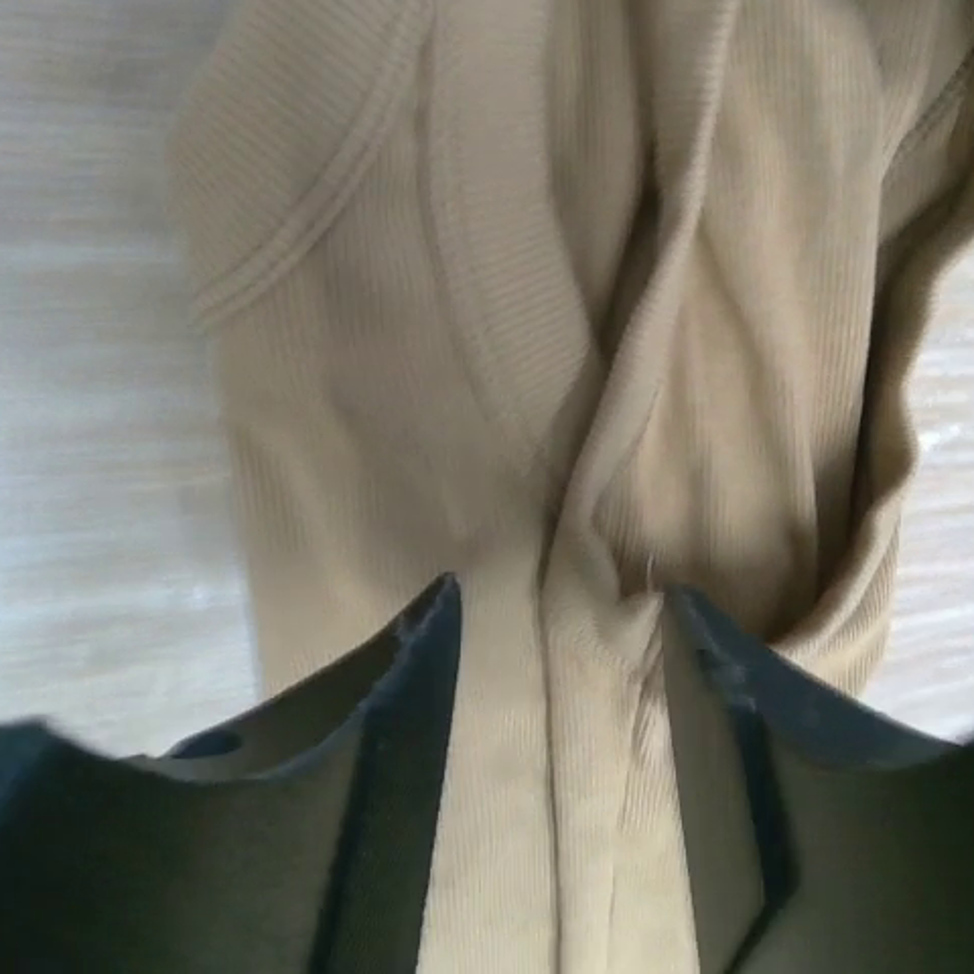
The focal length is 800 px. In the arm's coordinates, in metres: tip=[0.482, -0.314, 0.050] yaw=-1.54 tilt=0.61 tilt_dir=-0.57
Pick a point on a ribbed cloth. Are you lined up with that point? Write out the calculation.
Ribbed cloth: at (567, 279)
Where the gripper would land if it went straight down: (517, 527)
Offset right in the image ≈ 0.011 m
Offset up in the image ≈ 0.053 m
Image right, in the arm's axes = (cos(yaw), sin(yaw)) = (cos(-1.54), sin(-1.54)) = (0.031, -1.000)
Image up, in the arm's axes = (-sin(yaw), cos(yaw)) = (1.000, 0.031)
Move = offset right * image right + offset up * image up = 0.011 * (0.031, -1.000) + 0.053 * (1.000, 0.031) = (0.053, -0.009) m
New position = tip + move = (0.482, -0.314) + (0.053, -0.009) = (0.535, -0.323) m
Distance to move = sqrt(0.053^2 + (-0.009)^2) = 0.054 m
Lined up (within 0.02 m)? 0.054 >= 0.02, so no
